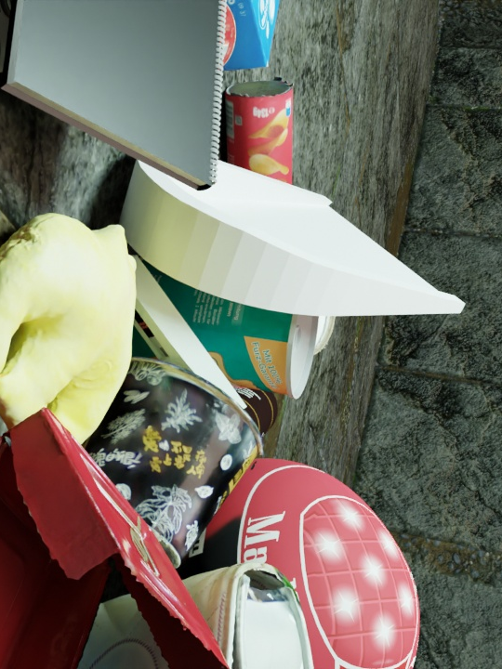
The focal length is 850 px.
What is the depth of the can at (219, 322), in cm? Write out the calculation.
Opposite edges: (136, 282), (326, 341)
Physical size ≈ 16.4 cm
Apparent size = sqrt((326 - 136)^2 + (341 - 282)^2) = 199 px
Depth = focal length * physical size / apparent size = 850 * 16.4 / 199 = 70.1 cm
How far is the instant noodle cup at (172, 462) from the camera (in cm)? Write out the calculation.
Opposite edges: (215, 386), (131, 507)
Physical size ≈ 10.9 cm
Apparent size = sqrt((215 - 131)^2 + (507 - 386)^2) = 147 px
Depth = focal length * physical size / apparent size = 850 * 10.9 / 147 = 63.0 cm
